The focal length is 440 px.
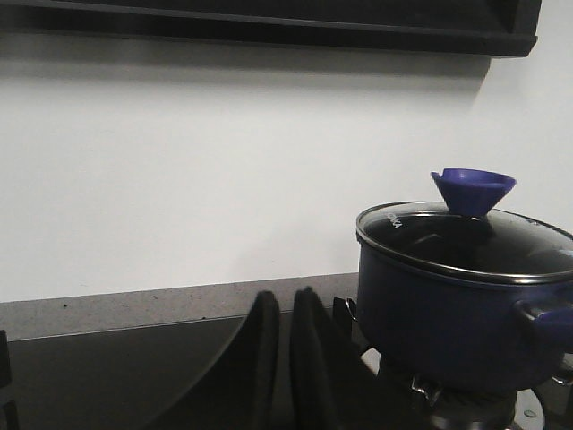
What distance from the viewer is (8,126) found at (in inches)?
18.89

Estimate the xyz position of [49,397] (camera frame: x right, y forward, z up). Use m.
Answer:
(-0.204, 0.383, -0.172)

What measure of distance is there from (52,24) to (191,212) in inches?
9.85

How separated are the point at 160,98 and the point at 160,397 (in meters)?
0.316

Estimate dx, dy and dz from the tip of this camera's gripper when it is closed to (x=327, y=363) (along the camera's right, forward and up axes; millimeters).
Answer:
(7, -38, 4)

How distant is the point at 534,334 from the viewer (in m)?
0.265

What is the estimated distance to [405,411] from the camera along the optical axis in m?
0.066

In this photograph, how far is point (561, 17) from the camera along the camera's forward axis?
615 millimetres

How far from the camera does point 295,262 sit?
61.0 centimetres

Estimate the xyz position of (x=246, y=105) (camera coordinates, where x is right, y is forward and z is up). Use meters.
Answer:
(-0.049, 0.540, 0.112)

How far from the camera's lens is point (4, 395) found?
37.6 cm

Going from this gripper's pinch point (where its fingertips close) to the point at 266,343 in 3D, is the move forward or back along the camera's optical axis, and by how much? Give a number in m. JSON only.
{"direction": "back", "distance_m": 0.032}

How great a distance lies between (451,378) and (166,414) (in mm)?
294

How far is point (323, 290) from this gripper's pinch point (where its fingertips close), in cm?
47.1

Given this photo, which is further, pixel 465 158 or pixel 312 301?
pixel 465 158

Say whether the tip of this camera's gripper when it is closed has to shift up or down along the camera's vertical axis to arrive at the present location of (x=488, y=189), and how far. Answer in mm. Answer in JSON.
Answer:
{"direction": "up", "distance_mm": 38}

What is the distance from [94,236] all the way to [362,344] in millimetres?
334

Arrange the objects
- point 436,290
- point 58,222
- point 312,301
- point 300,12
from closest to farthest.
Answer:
point 312,301, point 436,290, point 300,12, point 58,222

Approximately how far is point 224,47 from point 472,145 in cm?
36.6

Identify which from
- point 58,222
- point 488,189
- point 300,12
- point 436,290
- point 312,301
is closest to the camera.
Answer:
point 312,301

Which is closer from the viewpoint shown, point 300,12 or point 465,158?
point 300,12

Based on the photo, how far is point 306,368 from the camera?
0.257 ft

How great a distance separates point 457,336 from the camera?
0.295m

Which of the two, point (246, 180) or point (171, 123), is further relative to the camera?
point (246, 180)

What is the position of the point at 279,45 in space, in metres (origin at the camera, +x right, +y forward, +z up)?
(-0.008, 0.478, 0.164)

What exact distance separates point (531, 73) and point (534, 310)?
1.549ft

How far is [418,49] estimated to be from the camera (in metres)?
0.519
